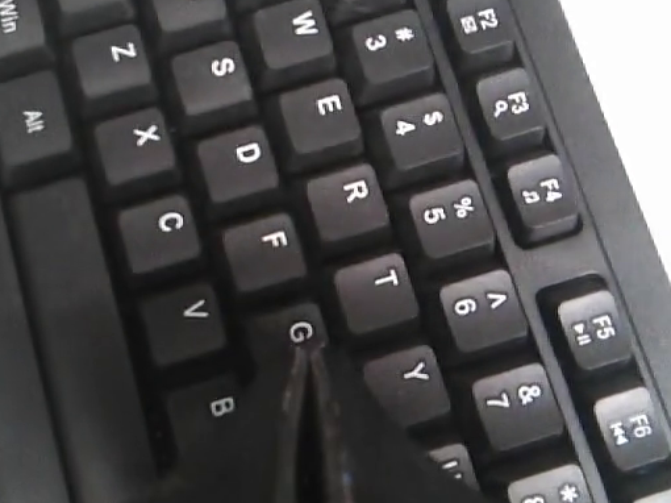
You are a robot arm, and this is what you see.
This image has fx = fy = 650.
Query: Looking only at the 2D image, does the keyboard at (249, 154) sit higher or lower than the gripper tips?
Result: higher
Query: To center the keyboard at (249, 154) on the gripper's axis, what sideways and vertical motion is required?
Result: left 12 millimetres, up 45 millimetres
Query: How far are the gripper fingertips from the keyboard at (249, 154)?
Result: 55 millimetres
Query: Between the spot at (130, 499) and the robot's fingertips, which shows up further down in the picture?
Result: the spot at (130, 499)
